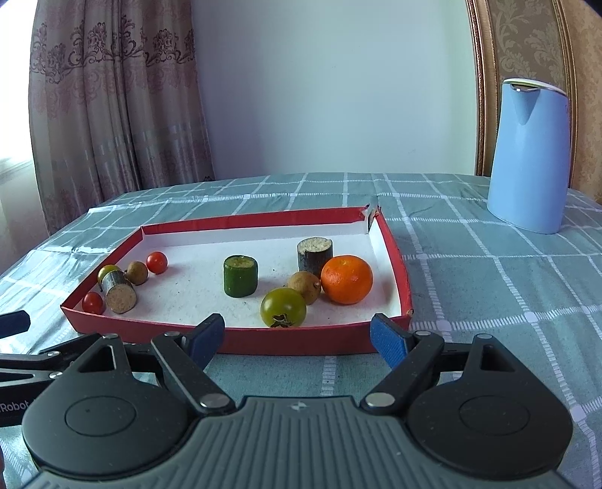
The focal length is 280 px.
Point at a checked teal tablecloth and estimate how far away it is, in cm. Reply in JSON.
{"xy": [489, 270], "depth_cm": 24.6}
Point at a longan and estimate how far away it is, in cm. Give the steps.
Location: (305, 286)
Edges: (294, 274), (319, 297)
Size in pixels = sqrt((319 - 294)^2 + (297 - 274)^2) = 34 px
True size ≈ 2.8 cm
Depth = focal length * true size / size in pixels = 280 * 2.8 / 34 = 23.1 cm
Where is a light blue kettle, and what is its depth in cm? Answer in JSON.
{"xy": [529, 157], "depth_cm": 28.5}
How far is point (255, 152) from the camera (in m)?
1.238
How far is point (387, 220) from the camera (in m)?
0.373
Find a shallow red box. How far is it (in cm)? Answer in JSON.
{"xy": [241, 340], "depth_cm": 17.9}
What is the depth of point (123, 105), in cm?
83.8
